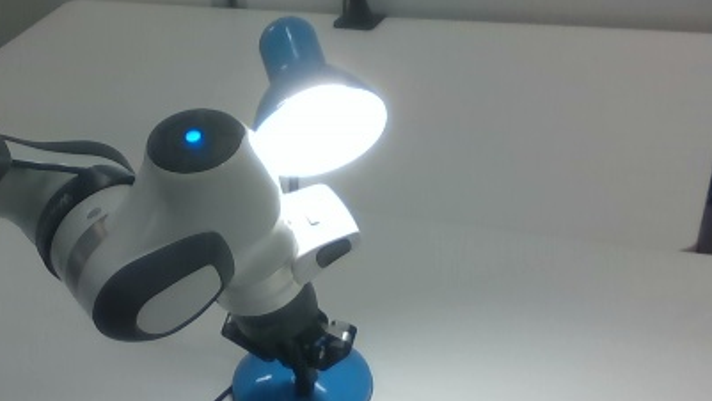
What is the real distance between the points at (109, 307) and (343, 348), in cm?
25.9
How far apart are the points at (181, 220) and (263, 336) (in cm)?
19.1
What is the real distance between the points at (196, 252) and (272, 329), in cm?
16.2
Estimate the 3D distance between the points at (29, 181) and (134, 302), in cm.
13.0
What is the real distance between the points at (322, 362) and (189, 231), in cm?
26.7
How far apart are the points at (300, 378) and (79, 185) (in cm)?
33.1
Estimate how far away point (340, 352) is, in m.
0.944
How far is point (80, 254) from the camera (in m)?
0.783
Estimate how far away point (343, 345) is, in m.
0.942
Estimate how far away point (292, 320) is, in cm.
90.2
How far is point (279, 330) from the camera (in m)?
0.906
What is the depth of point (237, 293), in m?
0.851
